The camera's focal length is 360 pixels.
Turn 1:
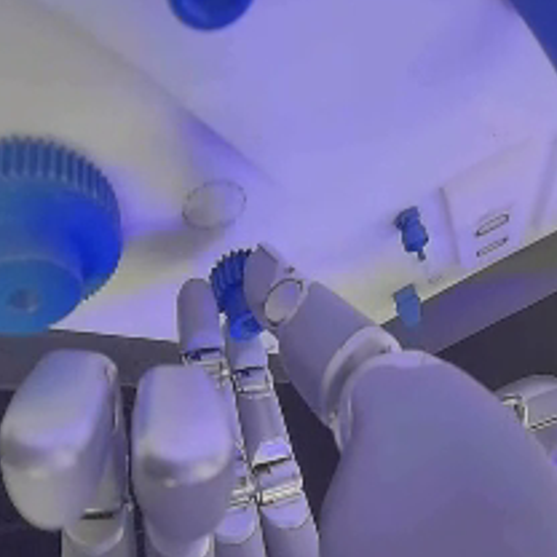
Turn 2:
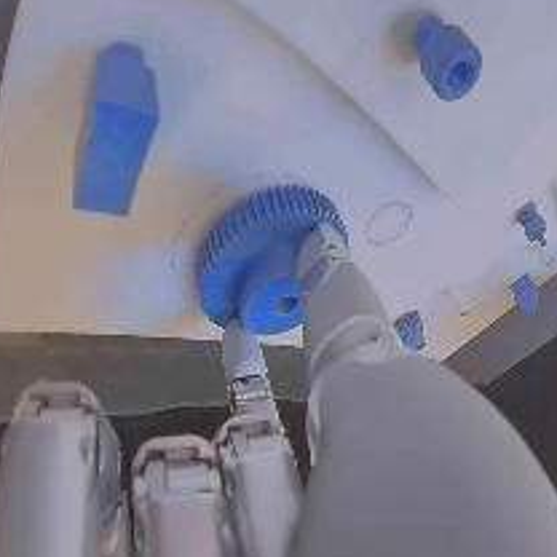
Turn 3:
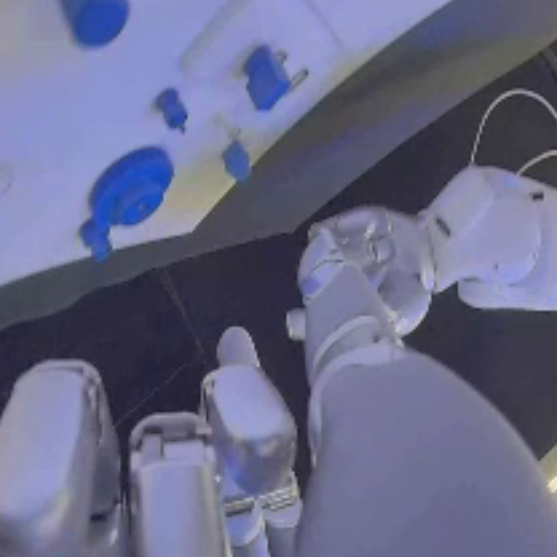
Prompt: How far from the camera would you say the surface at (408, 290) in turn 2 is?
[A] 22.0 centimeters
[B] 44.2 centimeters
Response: A

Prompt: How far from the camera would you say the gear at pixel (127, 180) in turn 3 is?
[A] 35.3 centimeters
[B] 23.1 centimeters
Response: B

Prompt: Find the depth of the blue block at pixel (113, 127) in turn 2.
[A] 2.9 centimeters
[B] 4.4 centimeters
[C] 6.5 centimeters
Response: C

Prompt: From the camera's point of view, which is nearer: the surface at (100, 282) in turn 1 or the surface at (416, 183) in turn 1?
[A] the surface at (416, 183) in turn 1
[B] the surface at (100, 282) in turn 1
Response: B

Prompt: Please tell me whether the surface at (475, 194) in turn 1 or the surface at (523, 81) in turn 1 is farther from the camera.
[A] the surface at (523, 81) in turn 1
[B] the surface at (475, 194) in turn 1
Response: B

